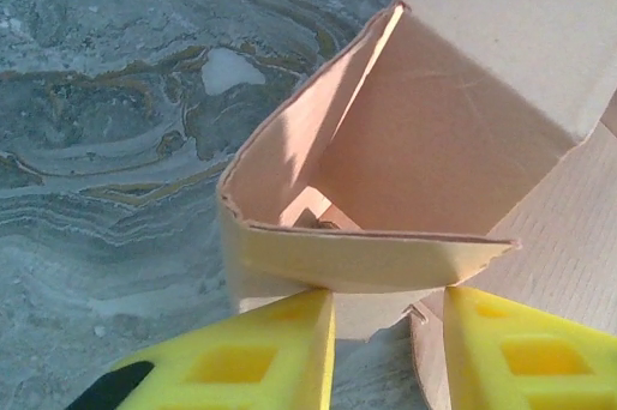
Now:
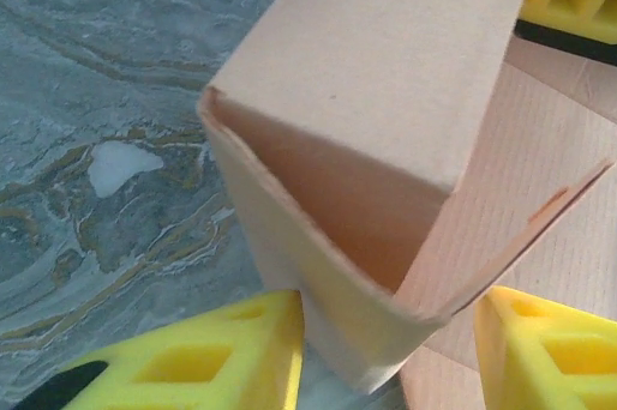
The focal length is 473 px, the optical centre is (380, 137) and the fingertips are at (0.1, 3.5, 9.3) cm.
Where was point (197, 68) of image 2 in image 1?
[309, 7]
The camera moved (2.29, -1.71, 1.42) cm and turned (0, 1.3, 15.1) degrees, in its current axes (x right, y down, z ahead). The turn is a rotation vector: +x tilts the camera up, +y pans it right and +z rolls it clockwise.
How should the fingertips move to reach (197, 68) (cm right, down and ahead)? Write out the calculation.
Match in image 1: (309, 7)
Lens distortion: small
With the camera's turn undone = (309, 7) rotated by (0, -1.3, -15.1) degrees = (266, 31)
Shift in x = 266 - 197 = 69 px
Pixels from centre = 266 - 380 = -114 px
Depth = (focal length * move right - pixels from centre * move ahead) / shift = (473 * 2.29 - (-114) * 1.42) / 69 = (1083.17 - (-161.88)) / 69 = 1245.05 / 69 = 18.0 cm
Right of the camera = (x - centre x) * depth / focal length = (197 - 380) * 18.0 / 473 = -7.0 cm
Down from the camera = (y - centre y) * depth / focal length = (68 - 137) * 18.0 / 473 = -2.6 cm
From the fingertips = (right, down, depth) - fingertips = (-7.0, -2.6, 18.0) - (0.1, 3.5, 9.3) = (-7.1, -6.1, 8.7) cm
Would the fingertips close on that exact spot? no
